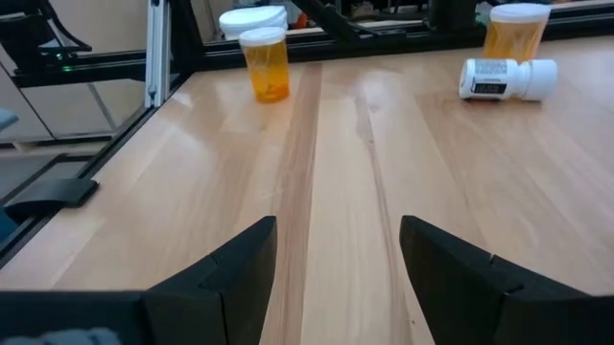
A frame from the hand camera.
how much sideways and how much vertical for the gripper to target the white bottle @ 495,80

I'd say 5.8 in to the right and 1.5 in up.

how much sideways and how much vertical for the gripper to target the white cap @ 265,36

I'd say 2.1 in to the left and 2.9 in up.

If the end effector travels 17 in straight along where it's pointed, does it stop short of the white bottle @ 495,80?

no

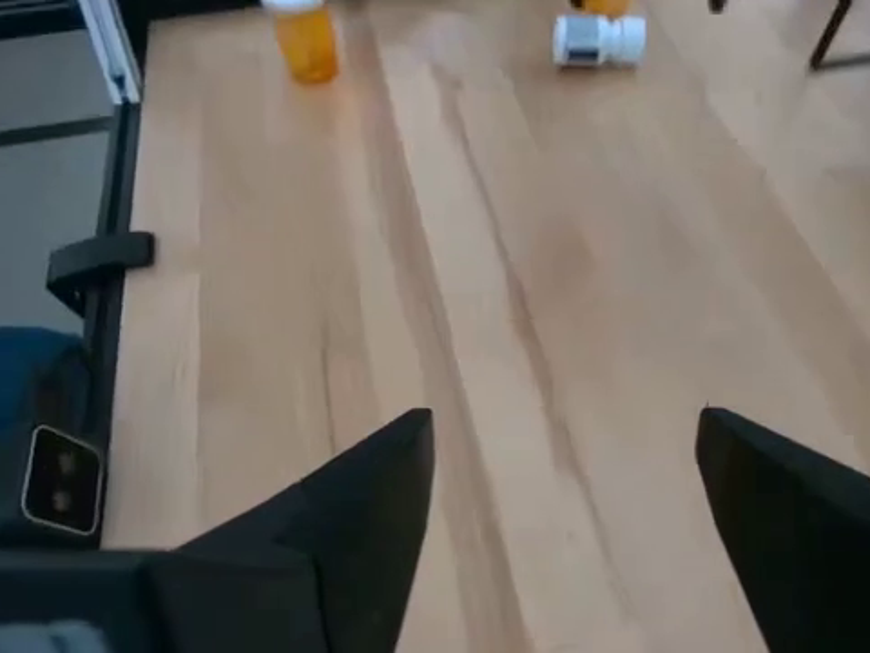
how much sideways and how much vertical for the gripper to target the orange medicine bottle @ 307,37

I'd say 6.3 in to the left and 4.1 in up.

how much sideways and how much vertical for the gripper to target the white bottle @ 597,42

I'd say 2.2 in to the right and 4.1 in up.

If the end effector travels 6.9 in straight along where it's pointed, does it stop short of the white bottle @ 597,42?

yes

